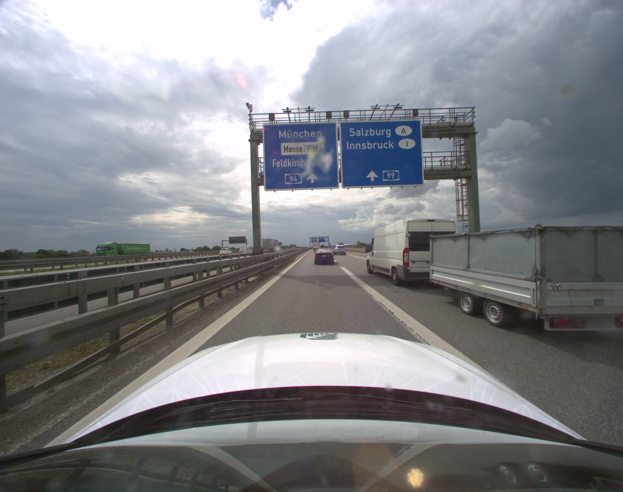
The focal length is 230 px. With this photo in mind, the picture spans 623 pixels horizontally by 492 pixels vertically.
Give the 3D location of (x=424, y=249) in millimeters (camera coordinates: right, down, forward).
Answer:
(2998, 144, 6461)

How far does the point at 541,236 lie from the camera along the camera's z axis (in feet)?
11.0

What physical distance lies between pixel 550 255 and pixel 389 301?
3595 millimetres

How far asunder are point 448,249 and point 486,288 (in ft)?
4.66

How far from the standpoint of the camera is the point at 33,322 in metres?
5.20

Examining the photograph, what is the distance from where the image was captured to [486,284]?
14.5 ft

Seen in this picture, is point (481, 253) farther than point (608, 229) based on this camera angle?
Yes

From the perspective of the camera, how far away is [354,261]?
72.1 feet

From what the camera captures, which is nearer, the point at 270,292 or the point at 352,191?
the point at 270,292

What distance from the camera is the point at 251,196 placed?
49.7 feet

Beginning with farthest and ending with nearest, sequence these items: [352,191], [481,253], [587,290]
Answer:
[352,191] → [481,253] → [587,290]

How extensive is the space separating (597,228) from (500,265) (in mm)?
1320

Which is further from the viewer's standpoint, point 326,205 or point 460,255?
point 326,205

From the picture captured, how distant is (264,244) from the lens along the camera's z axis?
6589 cm

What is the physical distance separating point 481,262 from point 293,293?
17.1 ft

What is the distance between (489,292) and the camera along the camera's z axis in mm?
4322

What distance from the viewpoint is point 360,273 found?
502 inches

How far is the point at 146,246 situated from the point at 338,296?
70873 millimetres

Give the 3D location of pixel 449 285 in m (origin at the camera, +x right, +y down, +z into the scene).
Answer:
(3.22, 0.97, 5.63)

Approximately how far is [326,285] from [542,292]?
654 centimetres

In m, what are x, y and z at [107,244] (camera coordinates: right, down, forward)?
(-45.19, 0.07, 50.52)

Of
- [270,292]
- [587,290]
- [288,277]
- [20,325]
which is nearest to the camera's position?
[587,290]

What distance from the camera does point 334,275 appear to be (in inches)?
476
